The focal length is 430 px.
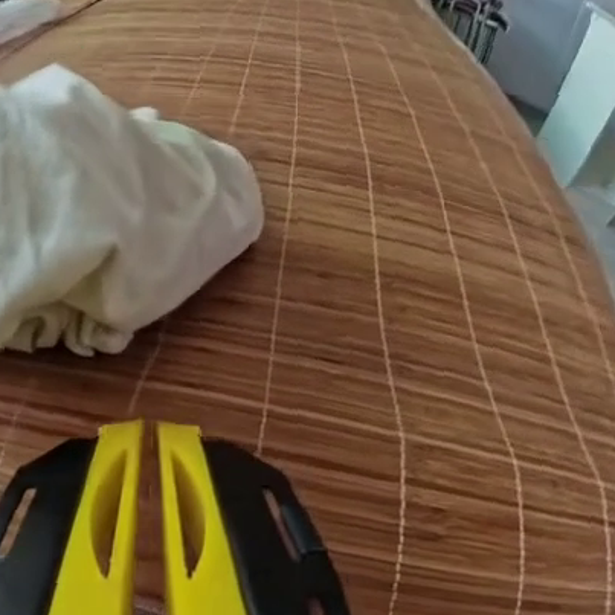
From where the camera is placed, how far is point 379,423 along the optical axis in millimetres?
204

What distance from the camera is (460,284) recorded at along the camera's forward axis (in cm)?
30.1

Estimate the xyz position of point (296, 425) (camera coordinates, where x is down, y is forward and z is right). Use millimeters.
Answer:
(52, 193, -4)

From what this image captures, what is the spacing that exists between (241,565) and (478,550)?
5.88 inches

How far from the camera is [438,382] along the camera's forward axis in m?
0.234

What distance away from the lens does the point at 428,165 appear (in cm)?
40.9

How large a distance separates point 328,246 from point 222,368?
124mm

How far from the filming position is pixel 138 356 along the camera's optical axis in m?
0.198

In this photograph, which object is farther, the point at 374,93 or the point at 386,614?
the point at 374,93

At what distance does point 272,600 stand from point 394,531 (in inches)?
4.77

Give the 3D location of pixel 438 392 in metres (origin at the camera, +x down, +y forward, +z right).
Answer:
(0.041, 0.229, 0.071)

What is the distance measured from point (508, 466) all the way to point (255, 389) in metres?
0.137

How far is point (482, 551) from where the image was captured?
6.75 inches

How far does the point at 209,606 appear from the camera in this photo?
0.059 metres

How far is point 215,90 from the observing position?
439 millimetres

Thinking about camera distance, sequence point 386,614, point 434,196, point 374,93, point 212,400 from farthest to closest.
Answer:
point 374,93 > point 434,196 > point 212,400 > point 386,614

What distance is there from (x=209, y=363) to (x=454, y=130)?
420 millimetres

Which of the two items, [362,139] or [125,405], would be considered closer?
[125,405]

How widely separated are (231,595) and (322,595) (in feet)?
0.057

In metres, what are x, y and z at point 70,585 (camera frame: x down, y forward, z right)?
(0.046, 0.053, -0.038)

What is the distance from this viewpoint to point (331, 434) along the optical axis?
19.4 centimetres

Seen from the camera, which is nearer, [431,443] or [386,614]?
[386,614]

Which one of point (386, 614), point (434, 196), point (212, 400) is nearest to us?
point (386, 614)
